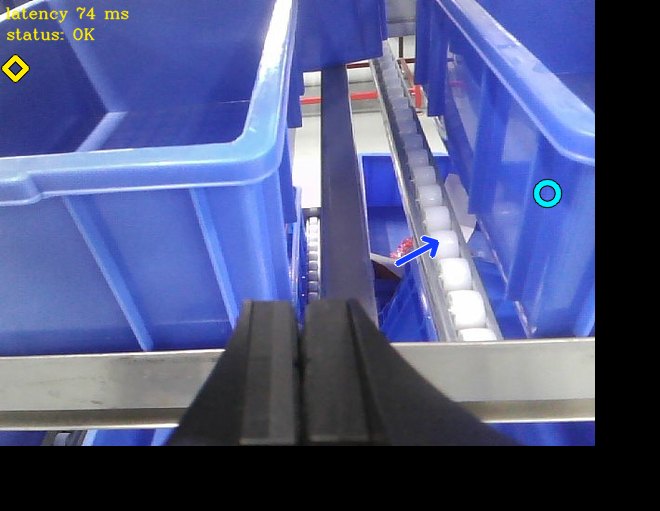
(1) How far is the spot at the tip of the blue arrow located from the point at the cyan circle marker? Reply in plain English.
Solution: Straight-line distance, the spot at the tip of the blue arrow to the point at the cyan circle marker: 15.3 cm.
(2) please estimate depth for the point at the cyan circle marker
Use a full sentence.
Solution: The z-distance from the camera to the point at the cyan circle marker is 26.4 cm.
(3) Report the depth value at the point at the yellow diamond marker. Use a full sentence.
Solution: Measured from the camera, the point at the yellow diamond marker is 53.0 cm away.
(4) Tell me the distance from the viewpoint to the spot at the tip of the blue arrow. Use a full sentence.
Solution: Along the camera's viewing axis, the spot at the tip of the blue arrow is 41.2 cm out.
